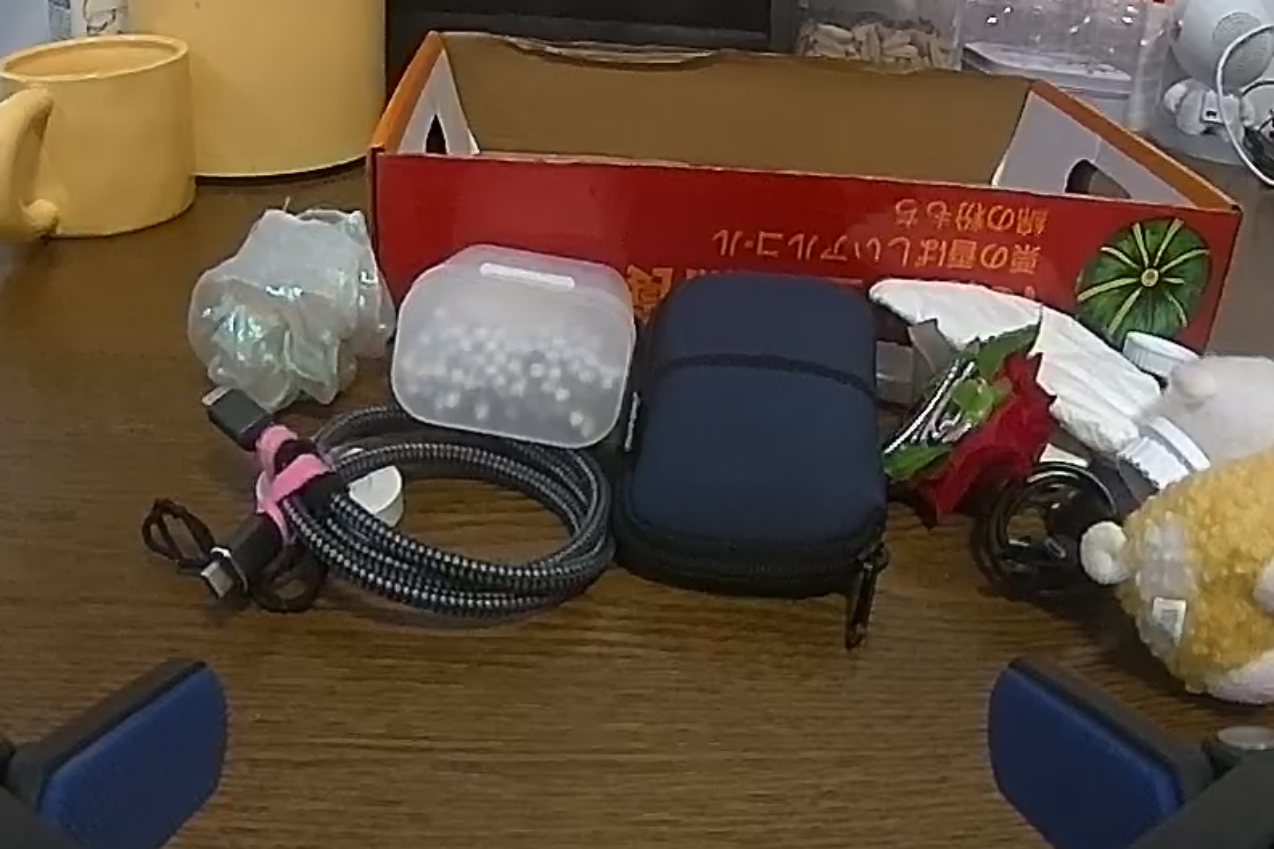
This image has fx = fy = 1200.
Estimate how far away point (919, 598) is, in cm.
30.7
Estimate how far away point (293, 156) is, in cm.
58.9
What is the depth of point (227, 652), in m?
0.270
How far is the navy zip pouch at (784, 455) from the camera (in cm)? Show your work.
Real span ≈ 7.0 cm
Endpoints: (627, 434), (882, 468)
Apparent span = √((882 - 627)² + (468 - 434)²) = 257 px
Depth = focal length × real span / apparent span = 1200 × 7.0 / 257 = 32.7 cm
